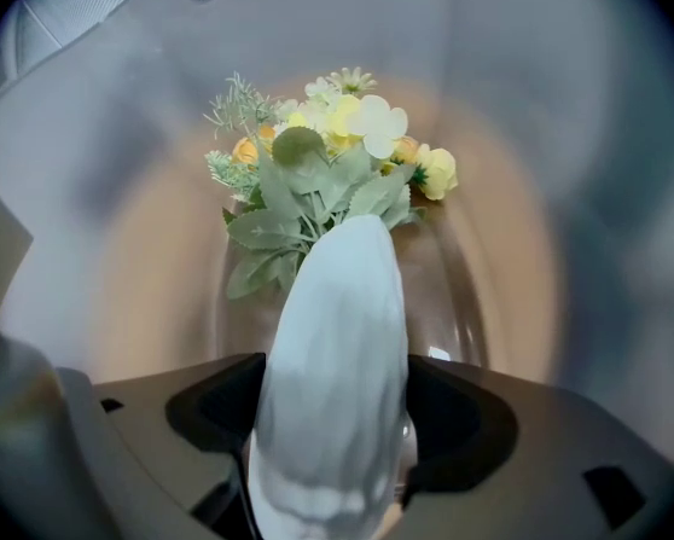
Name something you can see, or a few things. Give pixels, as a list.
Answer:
- basket wall (94,205)
- vase (336,387)
- flowers (324,145)

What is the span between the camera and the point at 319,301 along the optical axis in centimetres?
7.8

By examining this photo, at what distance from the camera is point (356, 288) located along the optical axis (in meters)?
0.078

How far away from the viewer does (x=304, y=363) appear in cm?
6.7

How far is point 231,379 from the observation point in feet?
0.179

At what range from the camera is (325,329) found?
72mm

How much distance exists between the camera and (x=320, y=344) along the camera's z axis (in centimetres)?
7.0

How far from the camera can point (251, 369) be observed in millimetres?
66

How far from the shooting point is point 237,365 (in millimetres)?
64
